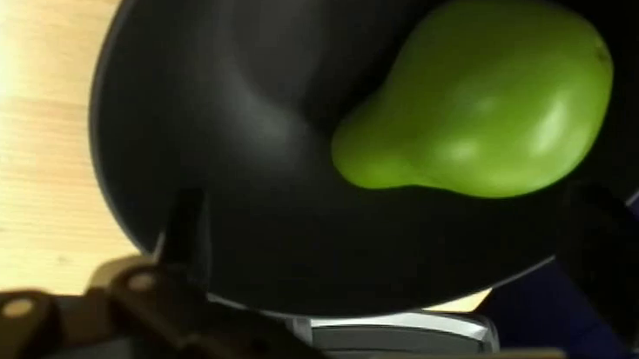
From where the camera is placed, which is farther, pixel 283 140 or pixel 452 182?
pixel 283 140

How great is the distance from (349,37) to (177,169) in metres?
0.074

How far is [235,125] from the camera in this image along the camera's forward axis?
0.751 ft

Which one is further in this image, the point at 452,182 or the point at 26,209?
the point at 26,209

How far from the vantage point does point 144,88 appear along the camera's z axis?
0.614 feet

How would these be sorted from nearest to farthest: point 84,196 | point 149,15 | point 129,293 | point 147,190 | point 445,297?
1. point 129,293
2. point 149,15
3. point 147,190
4. point 445,297
5. point 84,196

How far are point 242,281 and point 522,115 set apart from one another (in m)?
0.105

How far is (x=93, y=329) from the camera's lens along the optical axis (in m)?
0.108

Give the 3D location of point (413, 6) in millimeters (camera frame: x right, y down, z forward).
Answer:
(31, -57, 215)

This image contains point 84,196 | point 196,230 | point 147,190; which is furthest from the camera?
point 84,196

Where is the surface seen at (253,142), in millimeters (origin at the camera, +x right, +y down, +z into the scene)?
(-24, -14, 234)

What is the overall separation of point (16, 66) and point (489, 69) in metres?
0.154

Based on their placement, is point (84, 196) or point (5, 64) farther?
point (84, 196)

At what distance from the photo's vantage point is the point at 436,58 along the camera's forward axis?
0.190m

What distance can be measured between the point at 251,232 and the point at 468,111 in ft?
0.291

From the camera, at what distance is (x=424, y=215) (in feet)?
0.791

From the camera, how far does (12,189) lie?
0.253 meters

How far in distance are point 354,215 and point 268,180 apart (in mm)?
35

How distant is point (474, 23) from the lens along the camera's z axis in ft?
0.614

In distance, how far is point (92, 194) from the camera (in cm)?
26.1

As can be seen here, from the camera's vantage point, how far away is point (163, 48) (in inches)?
7.46

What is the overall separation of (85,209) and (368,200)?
0.120m

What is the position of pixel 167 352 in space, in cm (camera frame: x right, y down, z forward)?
(-2.4, 2.7, 9.9)
